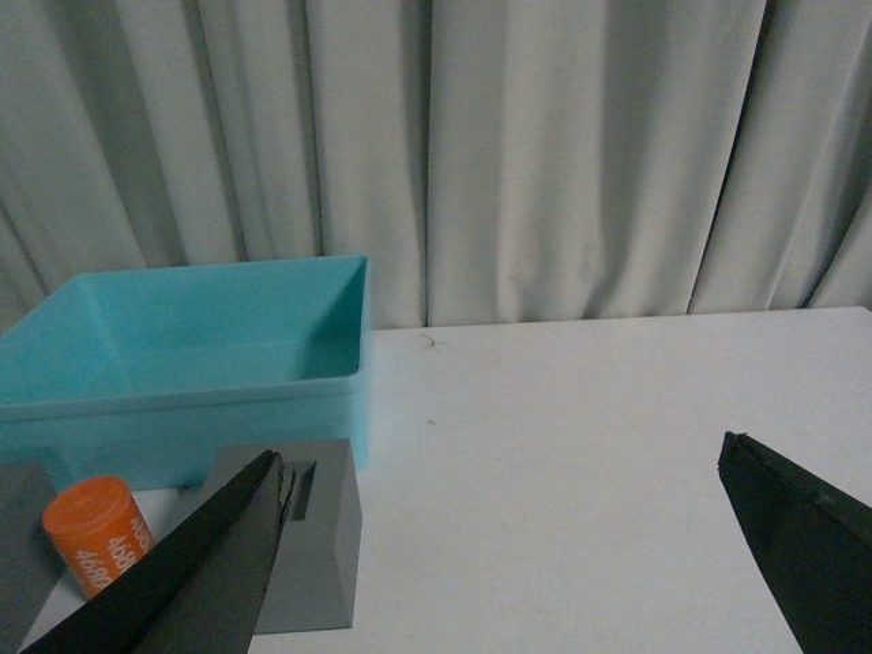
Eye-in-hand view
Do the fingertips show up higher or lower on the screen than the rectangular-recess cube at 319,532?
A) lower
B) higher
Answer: B
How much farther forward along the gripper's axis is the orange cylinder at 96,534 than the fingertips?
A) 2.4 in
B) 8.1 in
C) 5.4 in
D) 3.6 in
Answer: C
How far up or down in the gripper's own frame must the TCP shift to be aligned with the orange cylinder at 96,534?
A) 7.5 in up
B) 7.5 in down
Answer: B
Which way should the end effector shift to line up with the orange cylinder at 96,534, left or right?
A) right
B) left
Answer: B
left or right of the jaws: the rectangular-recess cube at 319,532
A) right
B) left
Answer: B
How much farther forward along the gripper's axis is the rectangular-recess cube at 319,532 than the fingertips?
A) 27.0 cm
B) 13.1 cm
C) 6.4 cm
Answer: B
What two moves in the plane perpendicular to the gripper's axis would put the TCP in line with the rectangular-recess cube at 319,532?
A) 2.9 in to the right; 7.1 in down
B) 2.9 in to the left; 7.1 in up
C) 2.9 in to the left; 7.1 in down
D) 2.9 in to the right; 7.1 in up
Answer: C
